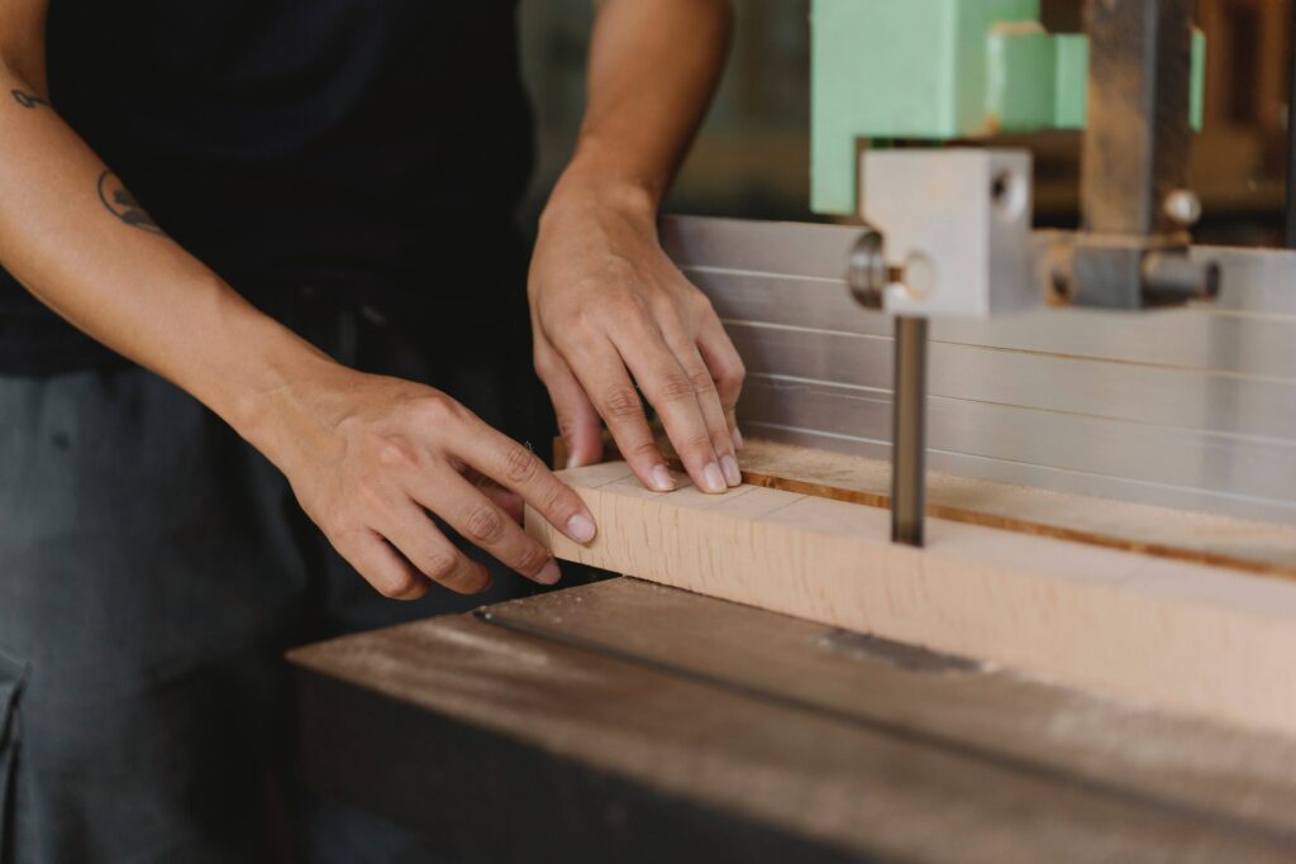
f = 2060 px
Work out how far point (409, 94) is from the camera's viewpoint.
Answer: 62.8 in
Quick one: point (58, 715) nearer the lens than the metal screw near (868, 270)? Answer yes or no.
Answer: no
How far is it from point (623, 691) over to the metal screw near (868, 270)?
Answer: 10.1 in
